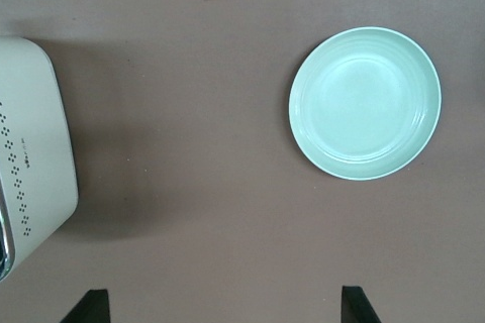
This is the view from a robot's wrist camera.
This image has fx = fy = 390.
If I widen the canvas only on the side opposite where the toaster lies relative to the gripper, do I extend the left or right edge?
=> right
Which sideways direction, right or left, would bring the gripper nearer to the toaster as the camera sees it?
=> left
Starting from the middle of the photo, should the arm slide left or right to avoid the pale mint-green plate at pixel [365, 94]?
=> left
